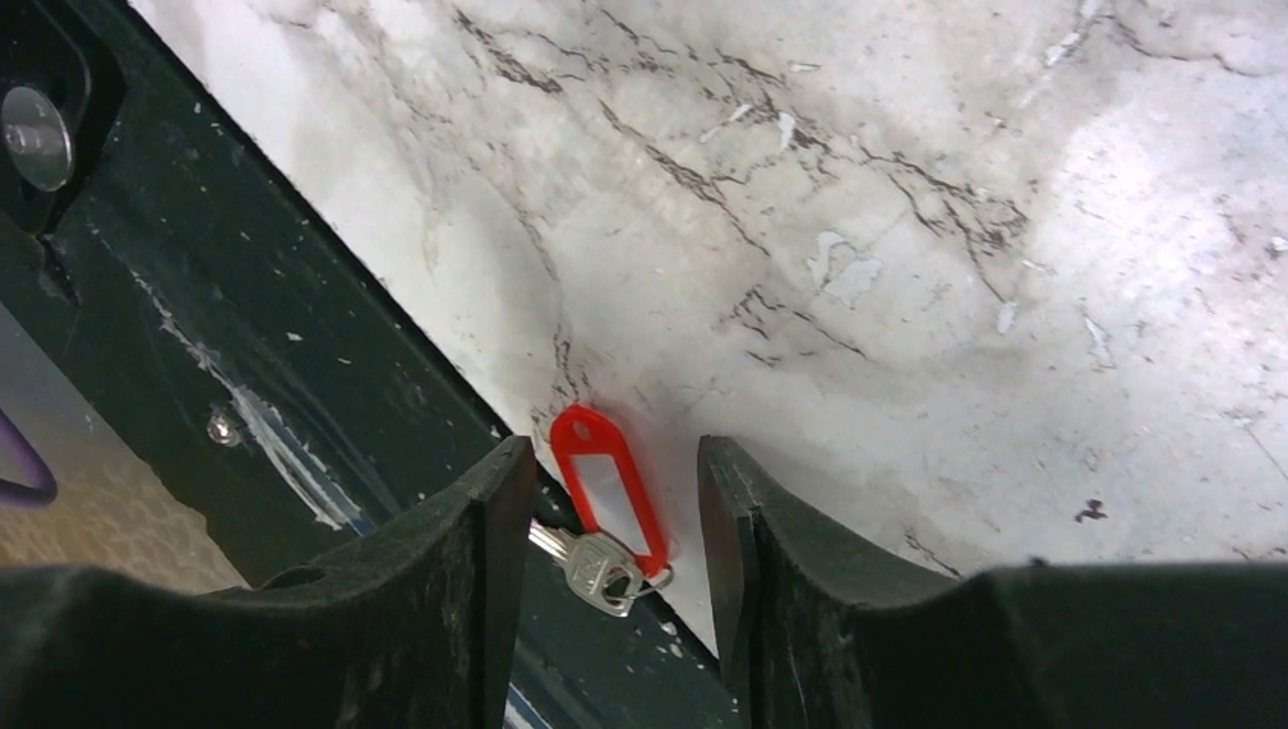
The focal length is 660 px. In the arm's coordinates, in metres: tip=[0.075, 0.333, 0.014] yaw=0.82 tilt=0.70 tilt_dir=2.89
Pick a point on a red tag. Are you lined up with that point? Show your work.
Red tag: at (608, 489)
Going straight down, the gripper lands at: (634, 435)
Offset right in the picture ~ -0.007 m
Offset up in the picture ~ -0.015 m
Picture right, in the arm's axes = (cos(yaw), sin(yaw)) = (cos(0.82), sin(0.82)) = (0.682, 0.731)
Picture up, in the arm's axes = (-sin(yaw), cos(yaw)) = (-0.731, 0.682)
Move = offset right * picture right + offset up * picture up = -0.007 * (0.682, 0.731) + (-0.015) * (-0.731, 0.682) = (0.006, -0.015) m
New position = tip + move = (0.075, 0.333) + (0.006, -0.015) = (0.081, 0.318) m
Distance to move = sqrt(0.006**2 + (-0.015)**2) = 0.016 m
Lined up (within 0.02 m)? 0.016 < 0.02, so yes
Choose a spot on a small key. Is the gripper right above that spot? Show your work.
Small key: at (590, 565)
Going straight down, the gripper lands at: (634, 435)
Offset right in the picture ~ -0.012 m
Offset up in the picture ~ -0.037 m
Picture right, in the arm's axes = (cos(yaw), sin(yaw)) = (cos(0.82), sin(0.82)) = (0.682, 0.731)
Picture up, in the arm's axes = (-sin(yaw), cos(yaw)) = (-0.731, 0.682)
Move = offset right * picture right + offset up * picture up = -0.012 * (0.682, 0.731) + (-0.037) * (-0.731, 0.682) = (0.019, -0.034) m
New position = tip + move = (0.075, 0.333) + (0.019, -0.034) = (0.094, 0.299) m
Distance to move = sqrt(0.019**2 + (-0.034)**2) = 0.039 m
Lined up (within 0.02 m)? 0.039 >= 0.02, so no
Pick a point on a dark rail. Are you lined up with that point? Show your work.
Dark rail: at (304, 381)
Going straight down, the gripper lands at: (634, 435)
Offset right in the picture ~ -0.105 m
Offset up in the picture ~ 0.002 m
Picture right, in the arm's axes = (cos(yaw), sin(yaw)) = (cos(0.82), sin(0.82)) = (0.682, 0.731)
Picture up, in the arm's axes = (-sin(yaw), cos(yaw)) = (-0.731, 0.682)
Move = offset right * picture right + offset up * picture up = -0.105 * (0.682, 0.731) + 0.002 * (-0.731, 0.682) = (-0.073, -0.075) m
New position = tip + move = (0.075, 0.333) + (-0.073, -0.075) = (0.002, 0.258) m
Distance to move = sqrt((-0.073)**2 + (-0.075)**2) = 0.105 m
Lined up (within 0.02 m)? 0.105 >= 0.02, so no
